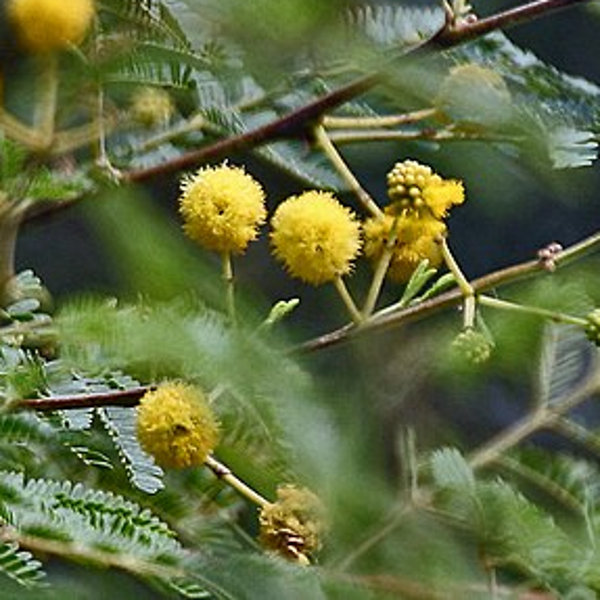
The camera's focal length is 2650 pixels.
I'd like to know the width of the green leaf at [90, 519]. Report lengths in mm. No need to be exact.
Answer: 8 millimeters.
